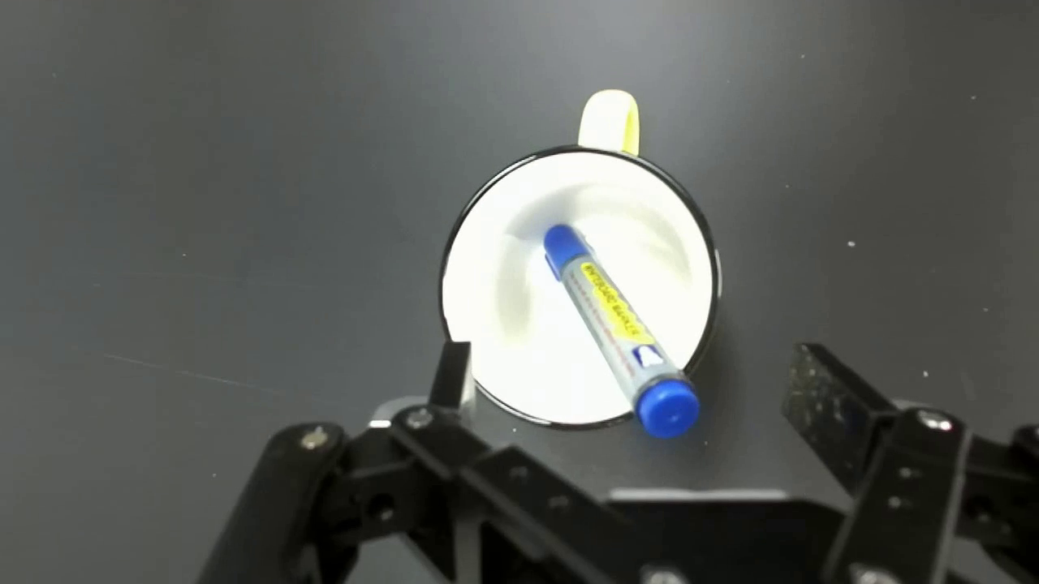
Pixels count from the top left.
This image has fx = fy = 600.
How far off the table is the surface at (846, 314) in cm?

0 centimeters.

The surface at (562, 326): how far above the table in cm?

8 centimeters.

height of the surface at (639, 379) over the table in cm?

11 centimeters.

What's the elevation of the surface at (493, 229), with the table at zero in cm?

8 centimeters.

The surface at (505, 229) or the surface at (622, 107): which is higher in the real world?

The surface at (505, 229).

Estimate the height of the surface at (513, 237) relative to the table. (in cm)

8 centimeters.

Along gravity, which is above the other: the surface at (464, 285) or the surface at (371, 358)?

The surface at (464, 285).

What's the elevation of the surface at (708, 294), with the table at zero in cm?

9 centimeters.

